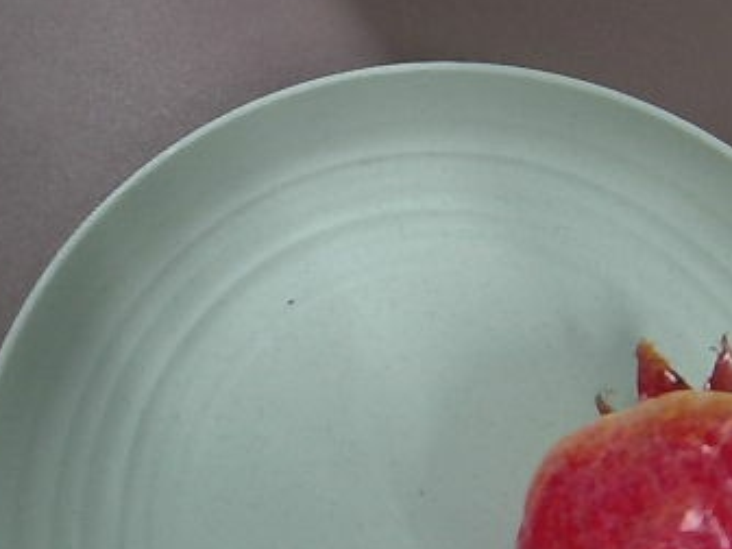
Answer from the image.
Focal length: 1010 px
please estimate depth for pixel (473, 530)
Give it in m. Maybe 0.251 meters.
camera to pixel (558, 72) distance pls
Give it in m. Estimated at 0.299 meters.
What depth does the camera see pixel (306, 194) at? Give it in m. Maybe 0.267 meters.
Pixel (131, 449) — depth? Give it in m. The depth is 0.246 meters.
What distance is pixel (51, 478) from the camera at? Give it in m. Somewhere near 0.234 meters.
